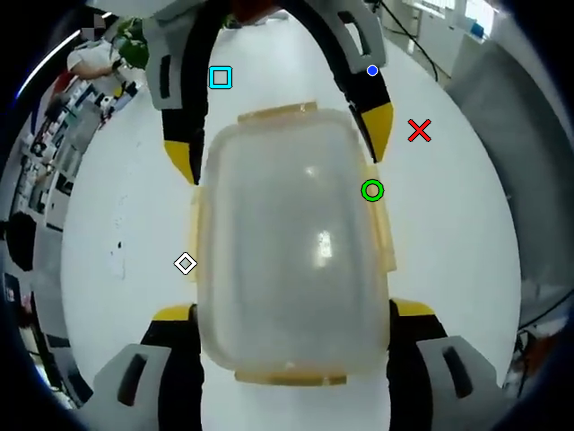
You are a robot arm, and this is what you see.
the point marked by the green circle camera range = 16.8 cm.
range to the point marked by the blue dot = 7.2 cm.
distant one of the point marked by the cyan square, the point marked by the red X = The point marked by the cyan square.
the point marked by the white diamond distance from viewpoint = 17.9 cm.
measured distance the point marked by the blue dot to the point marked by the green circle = 11.5 cm.
